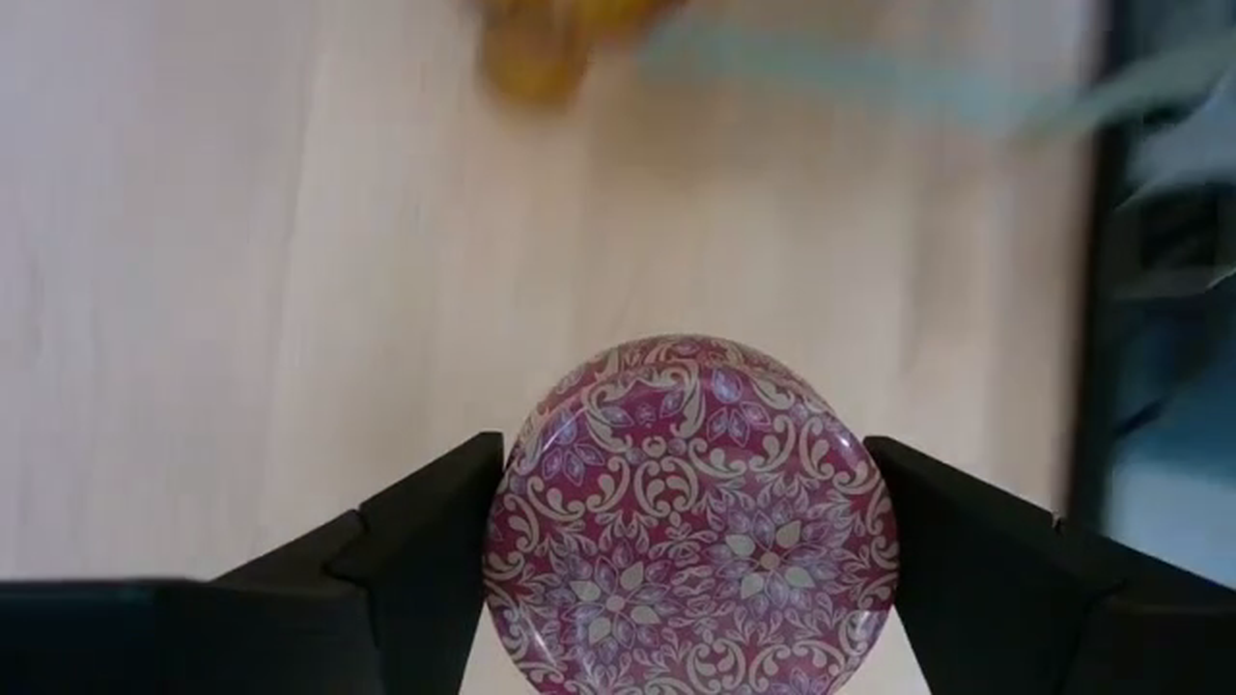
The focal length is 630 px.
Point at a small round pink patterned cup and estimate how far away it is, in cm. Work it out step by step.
Position in the image: (692, 543)
Opposite edges: (491, 515), (891, 515)
Size in the image = 891 - 491 = 400 px
Physical size ≈ 5.7 cm
Distance from the camera = focal length × physical size / size in the image = 630 × 5.7 / 400 = 9.0 cm
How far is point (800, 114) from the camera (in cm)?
25.0
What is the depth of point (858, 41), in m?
0.257
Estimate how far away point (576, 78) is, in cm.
22.5
